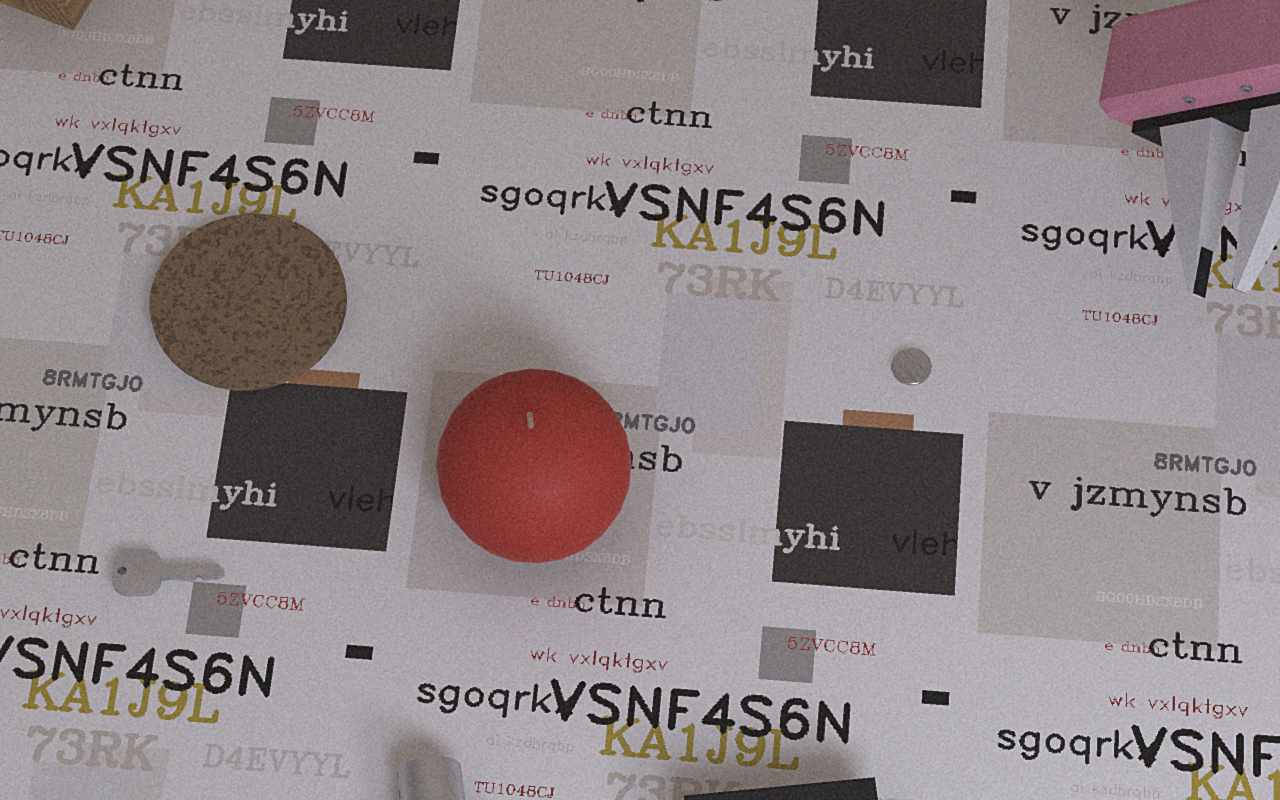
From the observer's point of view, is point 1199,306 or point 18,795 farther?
point 1199,306

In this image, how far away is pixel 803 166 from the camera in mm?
1633

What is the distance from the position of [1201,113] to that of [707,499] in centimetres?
27.0

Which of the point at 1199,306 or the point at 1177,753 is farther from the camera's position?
the point at 1199,306

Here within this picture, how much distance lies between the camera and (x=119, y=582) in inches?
60.53

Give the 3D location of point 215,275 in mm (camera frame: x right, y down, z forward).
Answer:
(-192, -56, 1605)

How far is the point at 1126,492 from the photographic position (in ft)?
5.11

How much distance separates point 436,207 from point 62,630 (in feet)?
0.85

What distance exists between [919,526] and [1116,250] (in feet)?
0.55

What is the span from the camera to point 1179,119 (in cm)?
151.6

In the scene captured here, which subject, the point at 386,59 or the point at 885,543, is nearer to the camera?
the point at 885,543

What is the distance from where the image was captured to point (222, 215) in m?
1.62

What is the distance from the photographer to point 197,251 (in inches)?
63.43

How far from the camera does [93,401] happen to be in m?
1.58

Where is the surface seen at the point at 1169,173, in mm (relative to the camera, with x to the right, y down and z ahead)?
(225, -96, 1513)

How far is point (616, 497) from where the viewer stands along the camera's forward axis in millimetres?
1505

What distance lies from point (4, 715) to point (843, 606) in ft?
1.19
